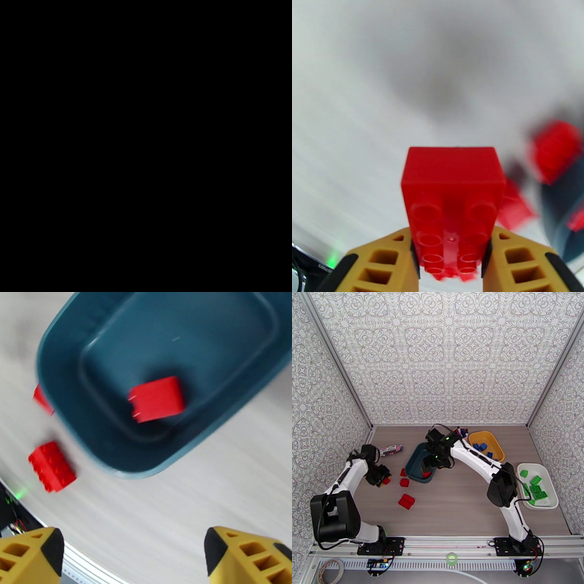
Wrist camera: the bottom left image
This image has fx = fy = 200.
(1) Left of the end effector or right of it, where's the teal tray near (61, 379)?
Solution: left
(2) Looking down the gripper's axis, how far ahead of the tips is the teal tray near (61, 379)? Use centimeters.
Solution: ~14.2 cm
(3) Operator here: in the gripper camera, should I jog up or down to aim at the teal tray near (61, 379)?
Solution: up
